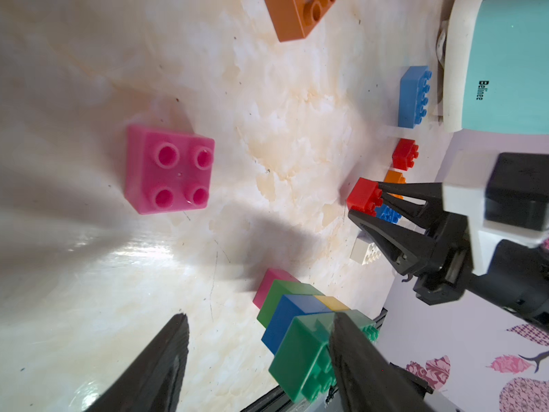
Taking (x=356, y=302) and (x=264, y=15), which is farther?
(x=356, y=302)

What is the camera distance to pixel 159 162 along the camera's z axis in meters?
0.08

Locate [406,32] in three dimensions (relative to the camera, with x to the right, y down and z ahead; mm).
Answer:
(142, -176, 256)

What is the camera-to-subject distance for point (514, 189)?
132 mm

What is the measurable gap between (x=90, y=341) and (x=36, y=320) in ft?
0.09

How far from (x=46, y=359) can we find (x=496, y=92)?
0.57 metres

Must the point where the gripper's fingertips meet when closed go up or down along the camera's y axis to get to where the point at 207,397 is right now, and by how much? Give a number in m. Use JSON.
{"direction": "down", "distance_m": 0.104}

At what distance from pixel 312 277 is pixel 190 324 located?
0.16 metres

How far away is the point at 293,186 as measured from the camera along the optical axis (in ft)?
0.63

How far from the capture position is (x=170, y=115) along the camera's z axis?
101mm

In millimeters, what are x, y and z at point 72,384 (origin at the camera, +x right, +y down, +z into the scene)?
(-99, 82, 107)

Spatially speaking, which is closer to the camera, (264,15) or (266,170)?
(264,15)

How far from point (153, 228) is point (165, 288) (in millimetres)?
38

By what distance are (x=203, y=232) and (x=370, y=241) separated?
282 mm

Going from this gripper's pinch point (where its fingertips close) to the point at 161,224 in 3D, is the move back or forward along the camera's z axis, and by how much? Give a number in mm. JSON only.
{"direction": "forward", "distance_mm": 18}

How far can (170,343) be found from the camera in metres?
0.08

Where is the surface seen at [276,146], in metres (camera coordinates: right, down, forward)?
(0.001, -0.039, 0.161)

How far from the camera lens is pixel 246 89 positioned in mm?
127

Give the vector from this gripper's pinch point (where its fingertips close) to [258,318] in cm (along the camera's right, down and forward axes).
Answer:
(-0.5, 3.2, 8.0)

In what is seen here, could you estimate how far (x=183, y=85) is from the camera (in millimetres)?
101

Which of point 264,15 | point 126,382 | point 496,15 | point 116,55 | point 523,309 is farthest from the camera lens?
point 496,15

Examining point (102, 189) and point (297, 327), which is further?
point (297, 327)

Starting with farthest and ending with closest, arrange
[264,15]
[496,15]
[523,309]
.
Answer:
[496,15], [523,309], [264,15]

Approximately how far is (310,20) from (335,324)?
0.14 m

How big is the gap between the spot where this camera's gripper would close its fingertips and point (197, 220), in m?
0.06

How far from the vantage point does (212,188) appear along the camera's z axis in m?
0.13

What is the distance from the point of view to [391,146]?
0.33 meters
